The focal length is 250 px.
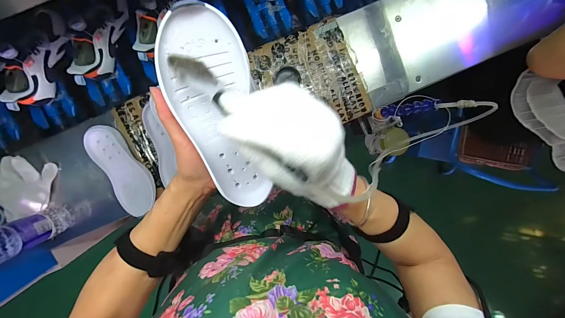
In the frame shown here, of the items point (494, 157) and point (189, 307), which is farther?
point (494, 157)

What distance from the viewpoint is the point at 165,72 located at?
0.24 meters

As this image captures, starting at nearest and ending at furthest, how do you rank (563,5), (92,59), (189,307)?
(189,307) → (92,59) → (563,5)

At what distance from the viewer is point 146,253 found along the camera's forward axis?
30.6cm

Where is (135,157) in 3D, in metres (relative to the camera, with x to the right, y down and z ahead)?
(-0.340, -0.004, 0.583)

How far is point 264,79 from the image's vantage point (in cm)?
59.3

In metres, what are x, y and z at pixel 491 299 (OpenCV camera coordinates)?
(1.319, 0.887, 1.592)

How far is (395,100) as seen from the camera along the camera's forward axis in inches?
24.57

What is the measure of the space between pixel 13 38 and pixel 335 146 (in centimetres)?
66.9

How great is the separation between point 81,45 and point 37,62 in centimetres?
10.5

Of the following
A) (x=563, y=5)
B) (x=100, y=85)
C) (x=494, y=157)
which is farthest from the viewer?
(x=494, y=157)

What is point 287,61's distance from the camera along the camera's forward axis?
0.59 metres

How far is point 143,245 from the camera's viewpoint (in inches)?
12.05

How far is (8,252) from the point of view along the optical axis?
0.47 meters

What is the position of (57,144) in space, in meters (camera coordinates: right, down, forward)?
(-0.505, -0.033, 0.568)

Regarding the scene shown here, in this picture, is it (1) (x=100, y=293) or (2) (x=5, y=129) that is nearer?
(1) (x=100, y=293)

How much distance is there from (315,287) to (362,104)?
1.655 feet

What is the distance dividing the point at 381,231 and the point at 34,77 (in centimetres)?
70.9

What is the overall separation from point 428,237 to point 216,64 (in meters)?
0.34

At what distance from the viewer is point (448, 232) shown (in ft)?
5.34

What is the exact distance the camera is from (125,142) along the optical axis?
578mm

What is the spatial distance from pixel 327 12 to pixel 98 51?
20.56 inches

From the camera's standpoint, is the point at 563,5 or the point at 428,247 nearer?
the point at 428,247
